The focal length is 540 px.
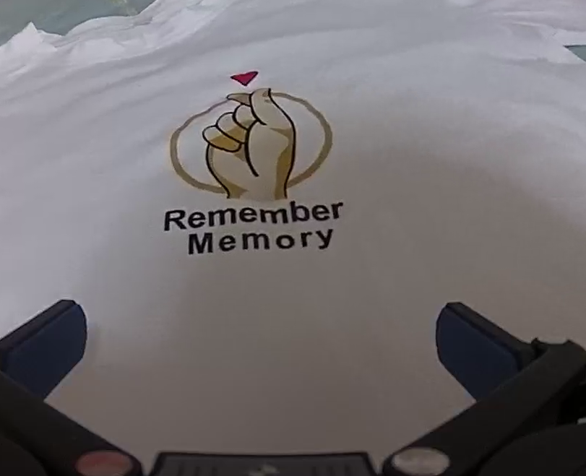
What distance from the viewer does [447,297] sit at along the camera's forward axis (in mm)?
196

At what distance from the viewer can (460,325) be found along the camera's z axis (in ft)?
0.420

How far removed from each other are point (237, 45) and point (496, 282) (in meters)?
0.220

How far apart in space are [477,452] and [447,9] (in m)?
0.366

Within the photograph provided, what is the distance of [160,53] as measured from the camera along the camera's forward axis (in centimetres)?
32.8

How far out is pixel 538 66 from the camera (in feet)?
0.997

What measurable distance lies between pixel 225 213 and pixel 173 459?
168 millimetres

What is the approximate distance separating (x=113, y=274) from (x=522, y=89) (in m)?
0.242

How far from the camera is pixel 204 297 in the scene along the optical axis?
199 millimetres

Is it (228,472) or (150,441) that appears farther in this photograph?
(150,441)

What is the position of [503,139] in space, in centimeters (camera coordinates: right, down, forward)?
(10.7, -4.7, 25.6)

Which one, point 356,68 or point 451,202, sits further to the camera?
point 356,68

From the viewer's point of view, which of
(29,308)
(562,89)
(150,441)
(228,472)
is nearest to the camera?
(228,472)

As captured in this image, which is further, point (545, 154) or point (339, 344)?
point (545, 154)

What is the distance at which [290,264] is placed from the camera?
20.9 cm

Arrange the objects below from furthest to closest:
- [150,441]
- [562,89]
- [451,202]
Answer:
[562,89] > [451,202] > [150,441]

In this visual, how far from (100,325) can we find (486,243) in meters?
0.155

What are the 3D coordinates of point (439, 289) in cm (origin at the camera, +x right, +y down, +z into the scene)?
(5.5, 2.0, 19.9)

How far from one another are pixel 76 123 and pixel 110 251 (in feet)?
0.347

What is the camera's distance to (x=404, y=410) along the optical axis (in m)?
0.168

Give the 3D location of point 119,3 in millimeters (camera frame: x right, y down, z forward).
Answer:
(-148, -199, 416)

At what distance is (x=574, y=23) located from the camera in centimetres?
35.7

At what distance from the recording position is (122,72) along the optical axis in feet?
1.032
